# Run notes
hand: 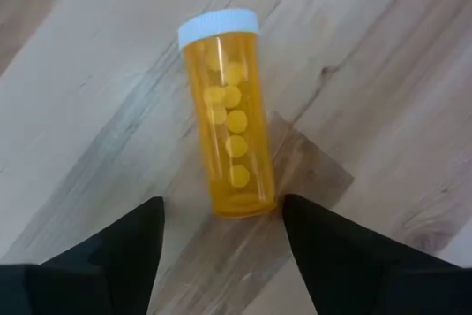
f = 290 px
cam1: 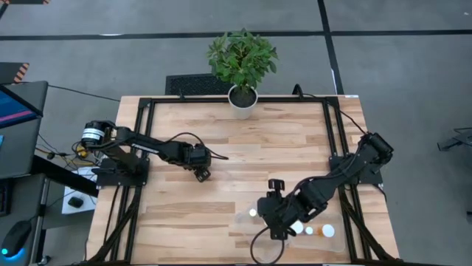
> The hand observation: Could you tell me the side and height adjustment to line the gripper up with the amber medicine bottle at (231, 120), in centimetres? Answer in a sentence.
The in-plane displacement between the gripper axis and the amber medicine bottle at (231, 120) amounts to 0.1 centimetres to the right and 3.5 centimetres up.
